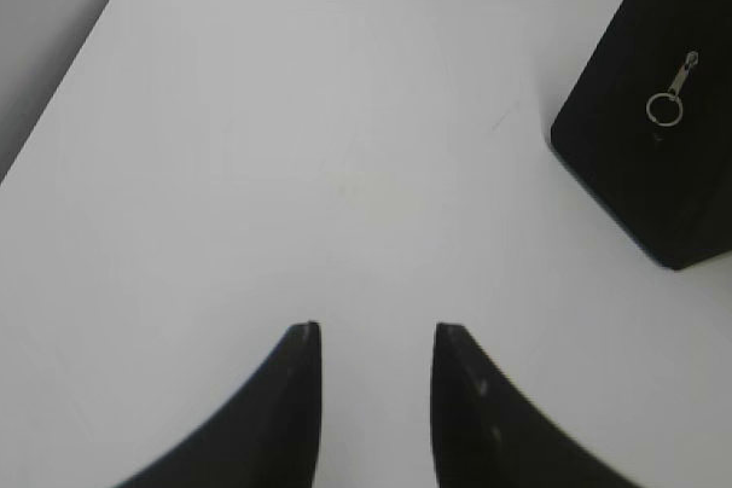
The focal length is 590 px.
The zipper located at (669, 98) on the left side of the tool? no
Tell me whether the jaws would still fall short of the zipper located at (669, 98) once pushed 10 centimeters along their axis. yes
